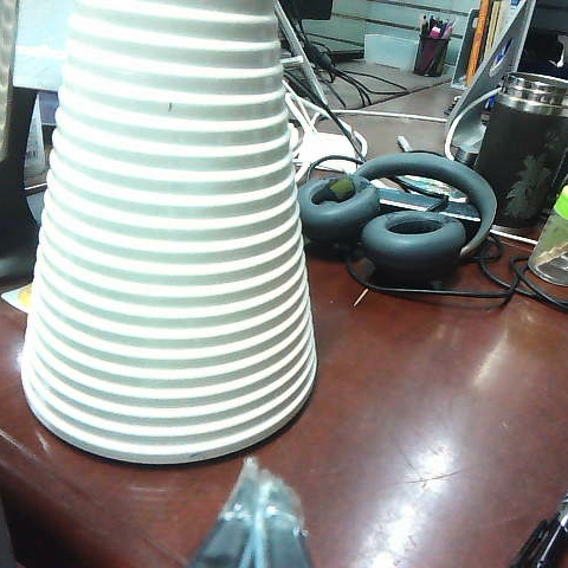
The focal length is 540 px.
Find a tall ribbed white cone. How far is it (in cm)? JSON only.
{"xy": [176, 226], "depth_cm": 22.7}
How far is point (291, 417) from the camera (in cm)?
29.6
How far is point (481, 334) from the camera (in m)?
0.400
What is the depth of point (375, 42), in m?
1.623
